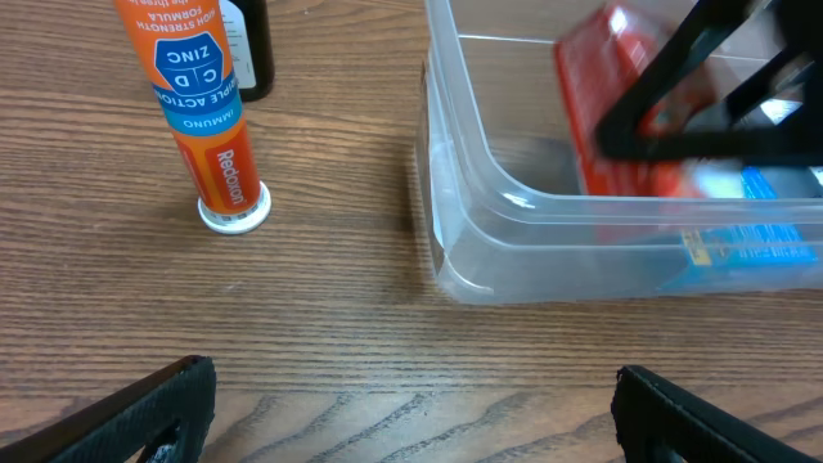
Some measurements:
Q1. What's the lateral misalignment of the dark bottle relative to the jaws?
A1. Left: 9.1cm.

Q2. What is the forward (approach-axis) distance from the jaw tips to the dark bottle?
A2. 18.4cm.

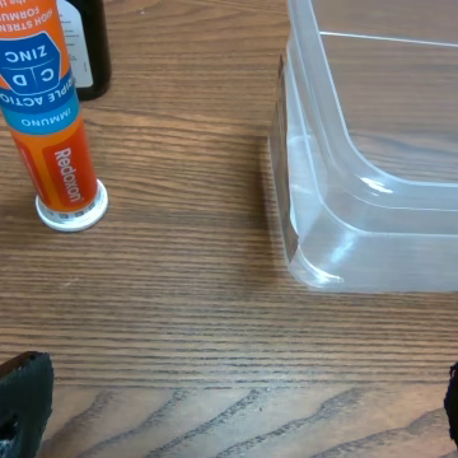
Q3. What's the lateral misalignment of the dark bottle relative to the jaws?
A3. Left: 9.1cm.

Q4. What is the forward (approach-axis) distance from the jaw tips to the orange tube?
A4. 6.0cm.

